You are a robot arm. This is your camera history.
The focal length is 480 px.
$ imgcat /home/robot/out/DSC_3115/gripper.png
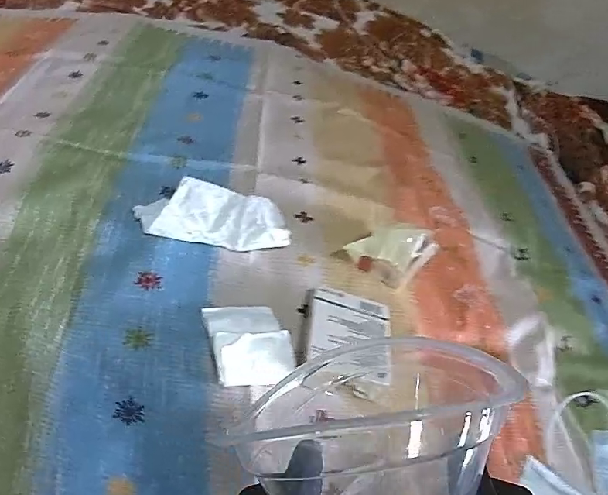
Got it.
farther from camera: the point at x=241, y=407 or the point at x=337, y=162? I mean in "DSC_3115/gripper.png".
The more distant is the point at x=337, y=162.
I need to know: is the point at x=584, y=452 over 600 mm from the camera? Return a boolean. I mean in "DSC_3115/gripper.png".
False
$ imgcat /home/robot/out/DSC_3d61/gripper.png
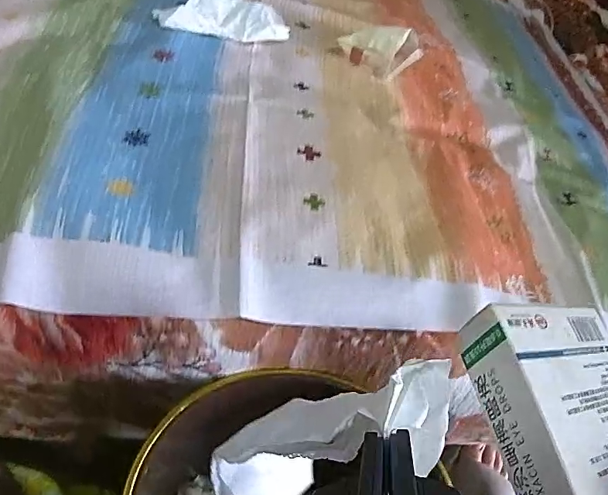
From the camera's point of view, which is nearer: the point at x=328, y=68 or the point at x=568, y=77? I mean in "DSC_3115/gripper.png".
I'd say the point at x=328, y=68.
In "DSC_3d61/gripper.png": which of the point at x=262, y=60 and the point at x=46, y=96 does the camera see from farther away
The point at x=262, y=60 is the farther one.
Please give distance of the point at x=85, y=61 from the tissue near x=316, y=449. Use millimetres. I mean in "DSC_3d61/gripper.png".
Approximately 413 mm.
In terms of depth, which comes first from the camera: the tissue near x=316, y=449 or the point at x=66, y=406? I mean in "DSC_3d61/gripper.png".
The nearer one is the tissue near x=316, y=449.
